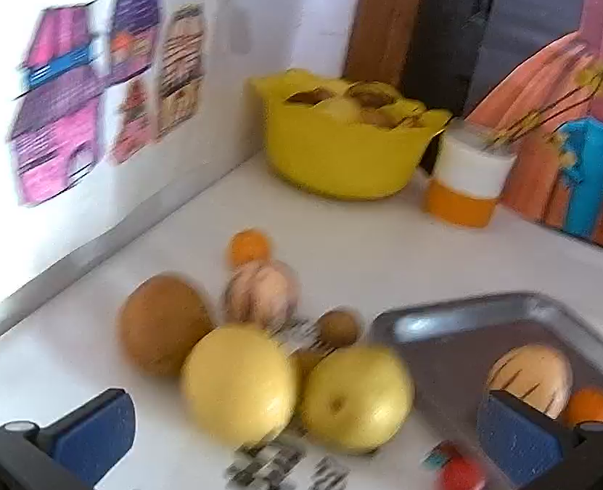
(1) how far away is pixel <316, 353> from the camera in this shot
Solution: 0.302 m.
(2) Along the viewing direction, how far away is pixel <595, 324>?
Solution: 0.434 m.
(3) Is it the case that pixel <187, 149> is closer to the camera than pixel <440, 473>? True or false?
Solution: False.
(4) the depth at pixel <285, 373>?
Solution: 0.250 m.
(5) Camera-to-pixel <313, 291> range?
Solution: 0.402 m.
